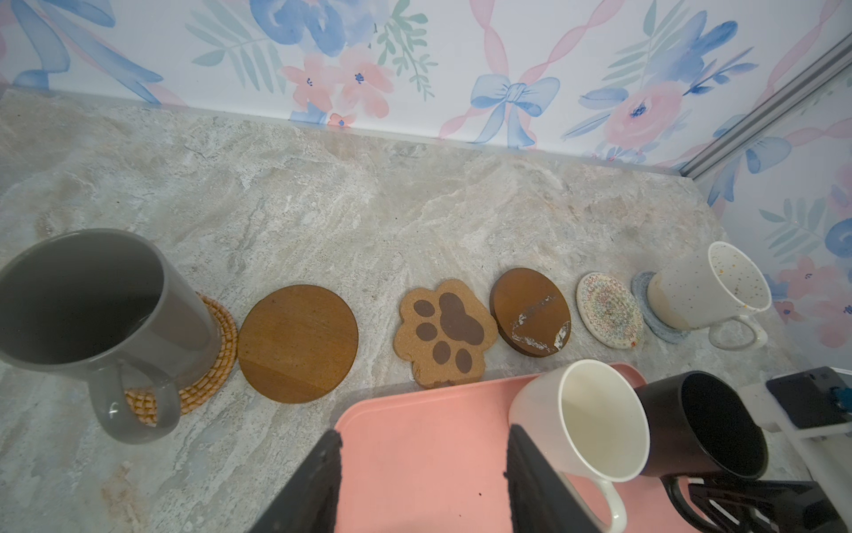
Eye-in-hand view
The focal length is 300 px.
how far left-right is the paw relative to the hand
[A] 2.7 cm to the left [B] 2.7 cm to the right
B
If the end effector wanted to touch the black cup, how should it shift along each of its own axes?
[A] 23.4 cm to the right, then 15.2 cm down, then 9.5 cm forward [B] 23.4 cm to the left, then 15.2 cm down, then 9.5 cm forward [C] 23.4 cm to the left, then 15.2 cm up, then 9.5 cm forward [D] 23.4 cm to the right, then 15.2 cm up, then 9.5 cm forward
A
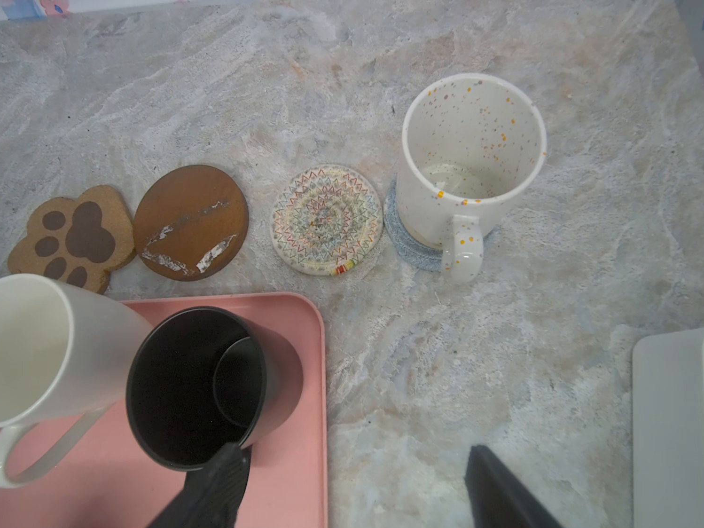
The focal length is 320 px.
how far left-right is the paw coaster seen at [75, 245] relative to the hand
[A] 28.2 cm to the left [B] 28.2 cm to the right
A
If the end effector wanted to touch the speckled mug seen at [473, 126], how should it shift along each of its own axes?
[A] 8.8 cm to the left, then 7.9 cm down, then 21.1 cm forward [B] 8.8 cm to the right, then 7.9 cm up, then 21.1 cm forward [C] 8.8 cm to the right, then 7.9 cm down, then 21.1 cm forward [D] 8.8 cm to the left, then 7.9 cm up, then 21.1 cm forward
B
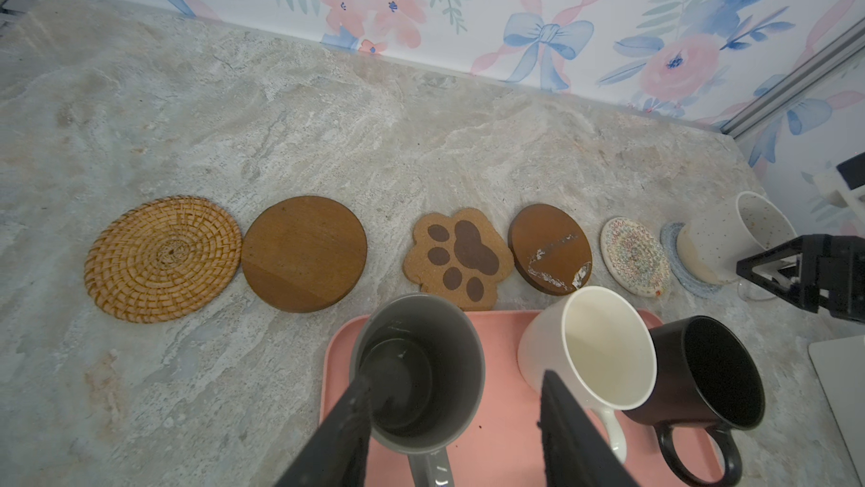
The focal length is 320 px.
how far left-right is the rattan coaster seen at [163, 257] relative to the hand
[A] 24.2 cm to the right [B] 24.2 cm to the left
B
